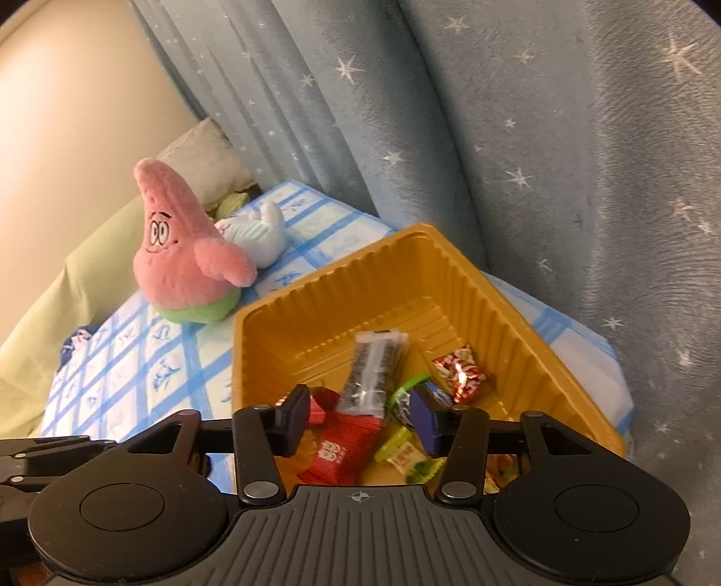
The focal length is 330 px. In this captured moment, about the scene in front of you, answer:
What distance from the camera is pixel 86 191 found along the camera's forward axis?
115.5cm

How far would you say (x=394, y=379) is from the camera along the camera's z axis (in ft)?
0.881

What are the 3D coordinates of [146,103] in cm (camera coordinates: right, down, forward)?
(-100.4, -97.9, 112.3)

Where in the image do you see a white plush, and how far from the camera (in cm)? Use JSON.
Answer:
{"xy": [257, 235], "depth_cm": 47.8}

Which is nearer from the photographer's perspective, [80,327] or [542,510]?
[542,510]

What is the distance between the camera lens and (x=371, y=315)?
339mm

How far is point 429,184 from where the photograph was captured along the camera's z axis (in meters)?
0.343

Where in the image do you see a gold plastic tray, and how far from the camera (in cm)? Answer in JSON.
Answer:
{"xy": [478, 293], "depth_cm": 23.0}

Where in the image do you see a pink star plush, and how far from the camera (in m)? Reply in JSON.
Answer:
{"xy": [180, 253], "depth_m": 0.377}

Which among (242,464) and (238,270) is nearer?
(242,464)

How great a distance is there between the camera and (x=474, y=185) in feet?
1.232

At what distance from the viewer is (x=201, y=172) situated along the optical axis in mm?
1196

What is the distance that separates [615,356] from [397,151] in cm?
28.0

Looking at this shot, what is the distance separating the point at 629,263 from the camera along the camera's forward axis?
200 millimetres

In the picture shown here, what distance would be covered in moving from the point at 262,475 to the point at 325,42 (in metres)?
0.338

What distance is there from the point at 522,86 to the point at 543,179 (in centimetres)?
9.7

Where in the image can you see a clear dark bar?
(374, 365)

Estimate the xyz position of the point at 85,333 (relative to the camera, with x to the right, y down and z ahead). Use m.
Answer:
(-1.212, 0.097, 1.129)

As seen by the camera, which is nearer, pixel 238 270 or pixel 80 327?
pixel 238 270

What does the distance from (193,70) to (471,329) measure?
4.424 ft

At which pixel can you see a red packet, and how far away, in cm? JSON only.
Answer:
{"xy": [343, 451], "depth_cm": 22.2}

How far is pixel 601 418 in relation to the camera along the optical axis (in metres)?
0.132
